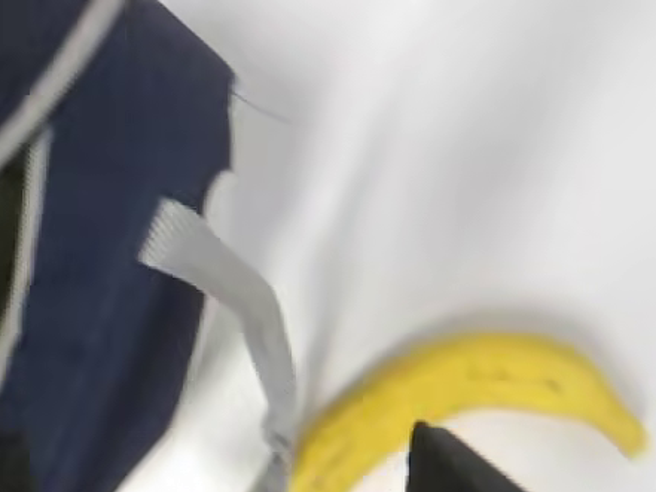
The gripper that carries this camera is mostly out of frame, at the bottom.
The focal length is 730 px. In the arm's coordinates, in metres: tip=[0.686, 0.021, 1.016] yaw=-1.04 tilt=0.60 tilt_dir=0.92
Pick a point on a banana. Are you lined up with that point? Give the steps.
Banana: at (528, 372)
Going straight down, the gripper lands at: (329, 442)
Error right in the picture ≈ 0.083 m
Error up in the picture ≈ 0.029 m
Picture right, in the arm's axes = (cos(yaw), sin(yaw)) = (cos(-1.04), sin(-1.04)) = (0.506, -0.862)
Picture up, in the arm's axes = (-sin(yaw), cos(yaw)) = (0.862, 0.506)
Move = error right × picture right + error up × picture up = 0.083 × (0.506, -0.862) + 0.029 × (0.862, 0.506) = (0.067, -0.057) m
Goal = tip + move = (0.686, 0.021) + (0.067, -0.057) = (0.753, -0.036) m
Length of the move = √(0.067² + (-0.057)²) = 0.088 m
Lined up (within 0.02 m)? 0.088 ≥ 0.02, so no
